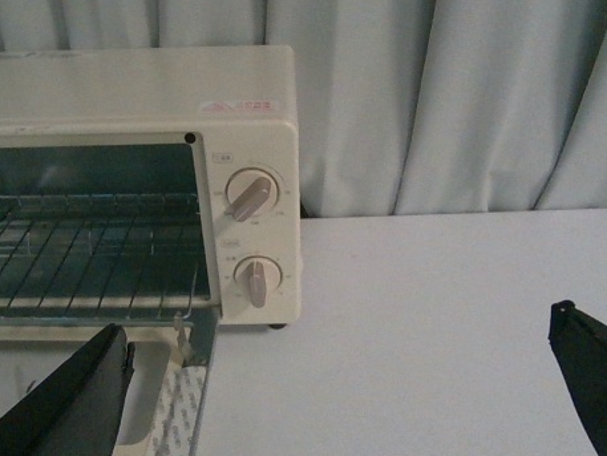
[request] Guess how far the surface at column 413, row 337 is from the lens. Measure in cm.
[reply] 46.3 centimeters.
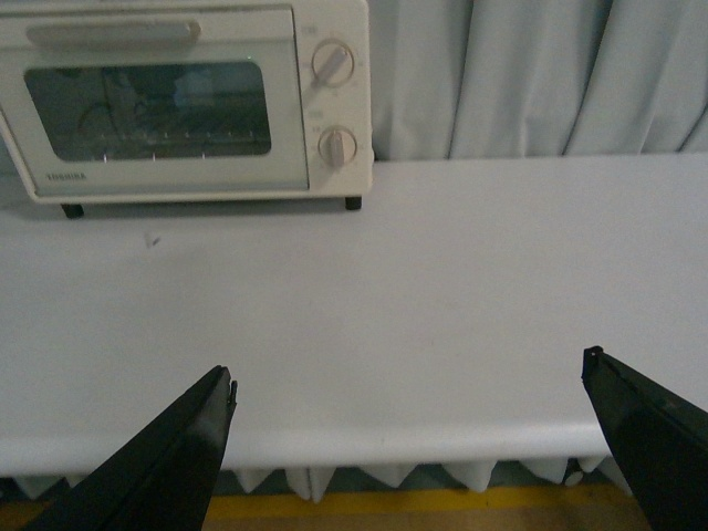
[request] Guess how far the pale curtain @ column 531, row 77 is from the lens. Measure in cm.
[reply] 56.8 centimeters.
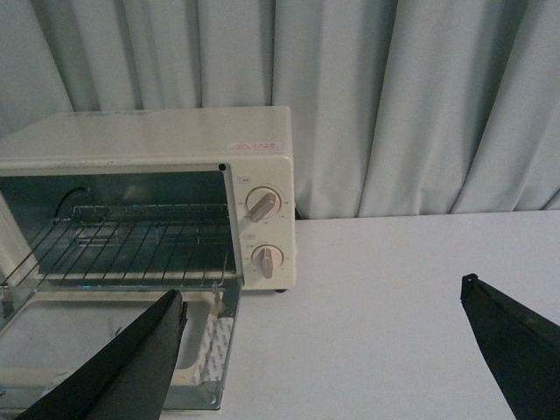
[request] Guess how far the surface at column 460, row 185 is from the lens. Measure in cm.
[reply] 58.2 centimeters.
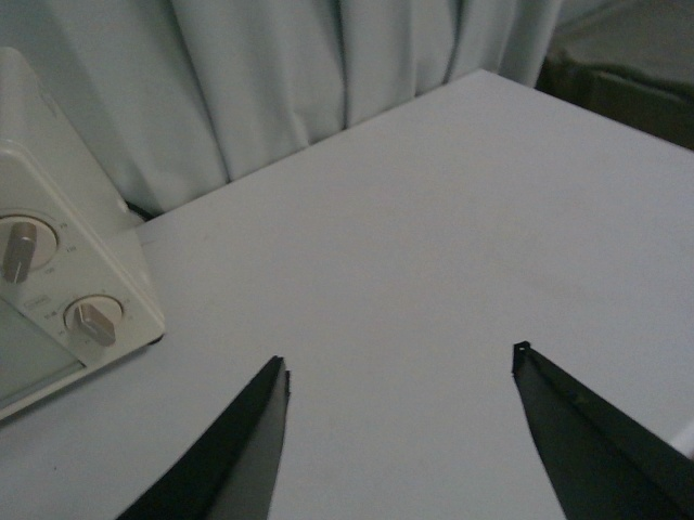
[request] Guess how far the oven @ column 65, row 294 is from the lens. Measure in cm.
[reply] 27.7 centimeters.
